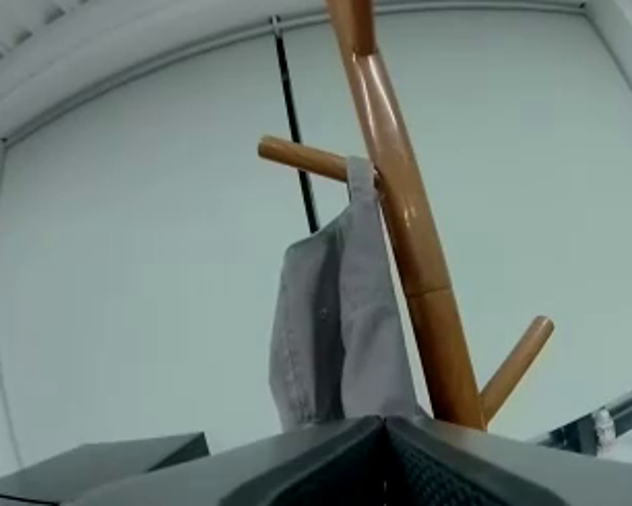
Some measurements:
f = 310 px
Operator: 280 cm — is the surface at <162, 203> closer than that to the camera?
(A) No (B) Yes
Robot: (B) Yes
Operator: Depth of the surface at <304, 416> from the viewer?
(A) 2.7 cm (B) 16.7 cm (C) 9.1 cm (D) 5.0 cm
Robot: (B) 16.7 cm
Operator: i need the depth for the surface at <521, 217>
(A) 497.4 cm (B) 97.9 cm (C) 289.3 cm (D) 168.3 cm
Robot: (B) 97.9 cm
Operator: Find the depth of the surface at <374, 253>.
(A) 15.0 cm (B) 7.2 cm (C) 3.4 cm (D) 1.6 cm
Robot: (A) 15.0 cm
